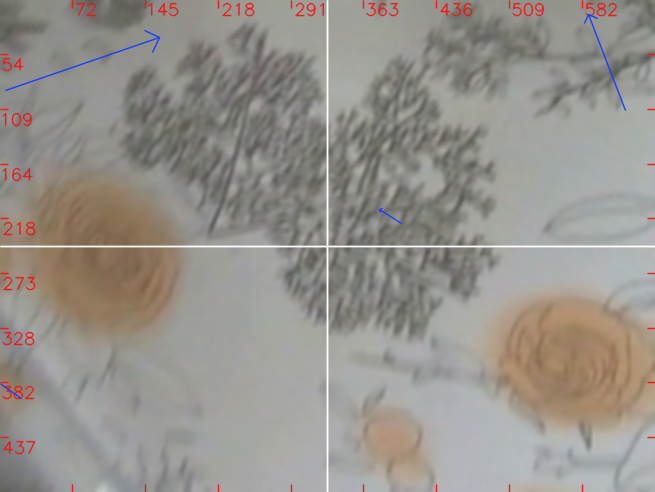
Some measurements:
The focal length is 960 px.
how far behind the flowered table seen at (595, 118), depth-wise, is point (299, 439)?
4.1 cm
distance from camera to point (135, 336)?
23.1 cm
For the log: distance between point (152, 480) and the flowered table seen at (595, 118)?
13.8 cm
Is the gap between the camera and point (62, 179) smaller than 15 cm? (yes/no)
no
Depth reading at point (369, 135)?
19.8 cm
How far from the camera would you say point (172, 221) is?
21.8 cm
